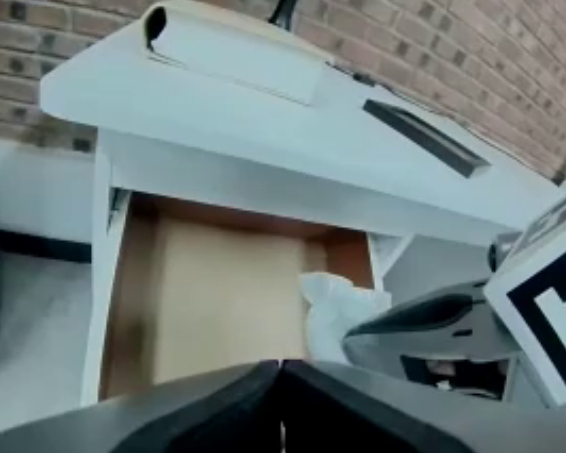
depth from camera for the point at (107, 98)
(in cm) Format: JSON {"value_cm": 15.1}
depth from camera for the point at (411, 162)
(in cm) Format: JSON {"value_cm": 27.2}
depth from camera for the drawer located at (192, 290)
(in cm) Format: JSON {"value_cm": 37.2}
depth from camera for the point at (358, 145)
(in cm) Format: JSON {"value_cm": 24.7}
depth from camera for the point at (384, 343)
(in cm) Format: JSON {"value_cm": 19.4}
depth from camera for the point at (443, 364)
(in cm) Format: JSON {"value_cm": 16.7}
